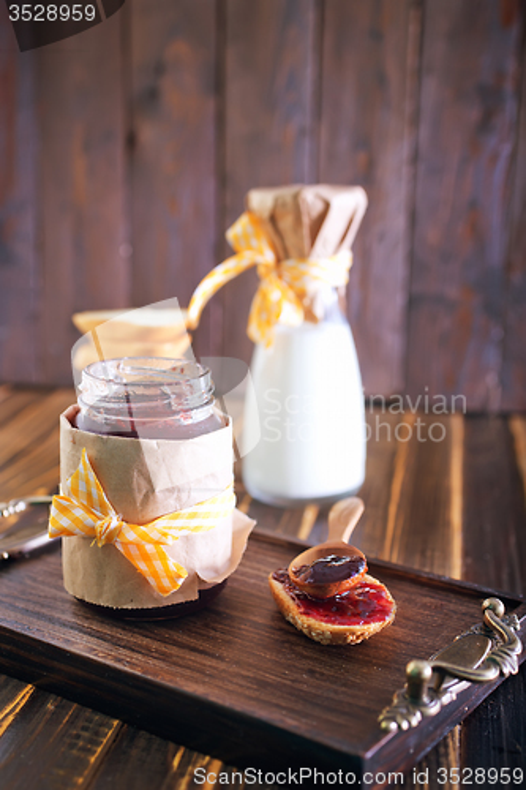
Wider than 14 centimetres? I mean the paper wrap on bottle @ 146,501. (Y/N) N.
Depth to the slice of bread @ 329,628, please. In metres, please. 0.521 metres.
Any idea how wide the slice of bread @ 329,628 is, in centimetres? 5.0 centimetres.
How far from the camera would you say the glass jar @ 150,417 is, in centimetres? 53.2 centimetres.
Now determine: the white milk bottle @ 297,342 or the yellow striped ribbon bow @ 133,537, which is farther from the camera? The white milk bottle.
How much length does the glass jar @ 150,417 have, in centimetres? 11.9 centimetres.
